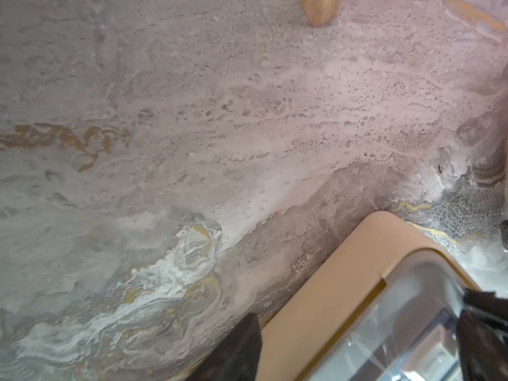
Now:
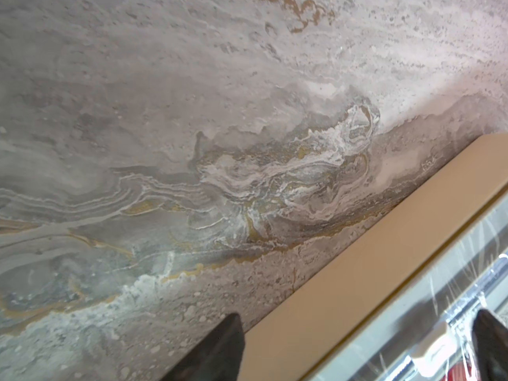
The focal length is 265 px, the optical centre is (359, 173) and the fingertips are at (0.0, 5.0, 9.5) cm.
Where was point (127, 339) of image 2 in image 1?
out of view
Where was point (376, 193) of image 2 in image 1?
[239, 313]
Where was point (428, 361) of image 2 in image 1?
out of view
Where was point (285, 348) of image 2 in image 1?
out of view
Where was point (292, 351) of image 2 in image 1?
out of view
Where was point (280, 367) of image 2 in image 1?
out of view
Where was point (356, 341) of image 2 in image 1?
out of view
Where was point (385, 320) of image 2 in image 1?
out of view
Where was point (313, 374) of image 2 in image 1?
out of view
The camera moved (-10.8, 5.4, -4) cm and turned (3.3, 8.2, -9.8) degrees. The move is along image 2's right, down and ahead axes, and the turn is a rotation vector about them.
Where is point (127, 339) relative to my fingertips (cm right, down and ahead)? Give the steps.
Same point in image 1: out of view, so can't triangulate
Depth by eye ≈ 13.1 cm
Right of the camera ≈ -11.5 cm
Down from the camera ≈ 7.7 cm
From the fingertips = (right, down, depth) − fingertips = (-11.5, 7.7, 13.1) − (0.0, 5.0, 9.5) = (-11.5, 2.7, 3.6) cm
Between the fingers? no
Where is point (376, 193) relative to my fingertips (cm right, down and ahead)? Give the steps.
Same point in image 1: (239, 313)
Lens distortion: small
With the camera's turn undone = (239, 313) rotated by (-3.3, -8.2, 9.8) degrees = (158, 318)
Shift in x = 158 − 376 = -218 px
Pixels from centre = 158 − 359 = -201 px
Depth = (focal length × move right − pixels from centre × move ahead) / shift = (265 × (-10.8) − (-201) × (-4)) / (-218) = (-2862 − 804) / (-218) = -3666 / (-218) = 16.8 cm
Right of the camera ≈ 1.1 cm
Down from the camera ≈ 1.1 cm
From the fingertips = (right, down, depth) − fingertips = (1.1, 1.1, 16.8) − (0.0, 5.0, 9.5) = (1.1, -3.9, 7.3) cm
Between the fingers? no
